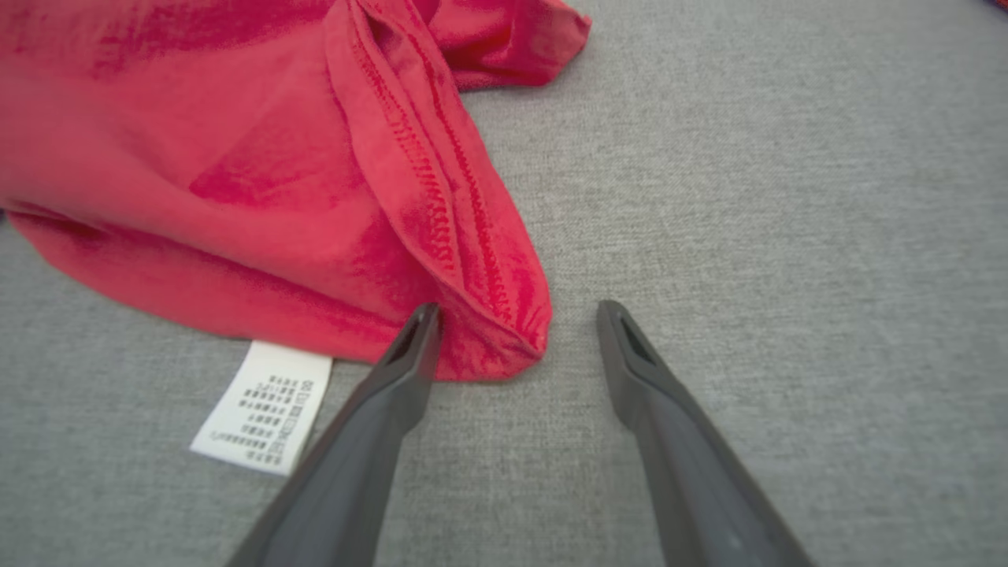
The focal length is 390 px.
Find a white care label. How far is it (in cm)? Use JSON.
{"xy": [264, 405], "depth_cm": 10.1}
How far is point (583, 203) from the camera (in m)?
0.118
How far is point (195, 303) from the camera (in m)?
0.114
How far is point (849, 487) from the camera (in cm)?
7.7
